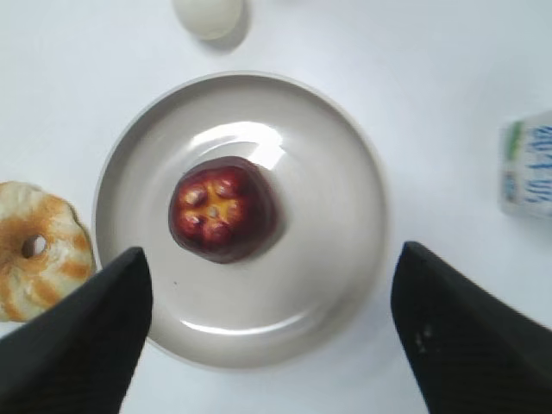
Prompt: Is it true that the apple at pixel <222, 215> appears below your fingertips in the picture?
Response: no

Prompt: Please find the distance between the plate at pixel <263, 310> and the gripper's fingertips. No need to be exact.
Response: 194mm

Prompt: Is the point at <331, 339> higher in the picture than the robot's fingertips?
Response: no

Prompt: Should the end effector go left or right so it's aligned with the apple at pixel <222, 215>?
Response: left

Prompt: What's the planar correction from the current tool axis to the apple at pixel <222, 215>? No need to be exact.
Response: left: 31mm, down: 55mm

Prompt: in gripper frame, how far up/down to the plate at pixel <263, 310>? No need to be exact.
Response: down: 131mm

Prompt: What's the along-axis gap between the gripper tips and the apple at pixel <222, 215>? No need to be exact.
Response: 145mm

